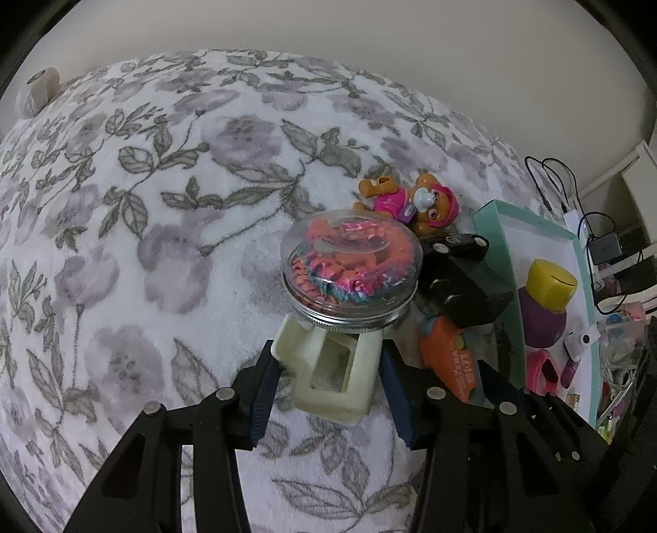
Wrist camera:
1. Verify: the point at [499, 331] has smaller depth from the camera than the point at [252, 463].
No.
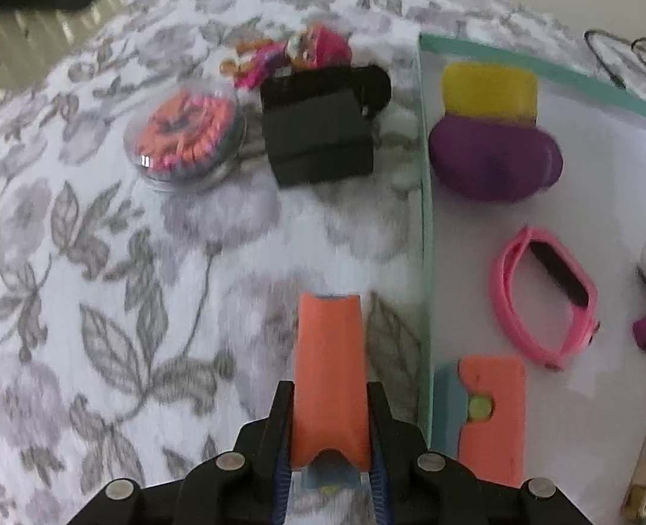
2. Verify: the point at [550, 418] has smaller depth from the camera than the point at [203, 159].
Yes.
